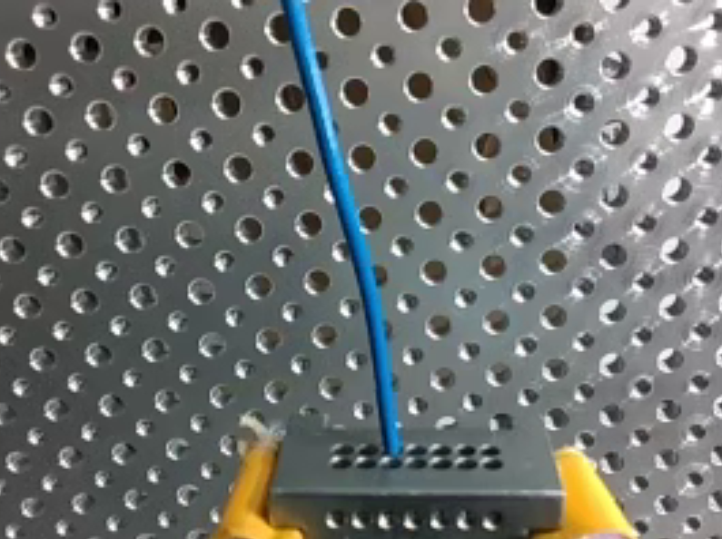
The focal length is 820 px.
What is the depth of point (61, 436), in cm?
30.3
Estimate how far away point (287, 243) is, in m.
0.274
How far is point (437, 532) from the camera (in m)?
0.125
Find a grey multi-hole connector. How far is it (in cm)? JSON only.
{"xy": [453, 499], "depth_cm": 12.3}
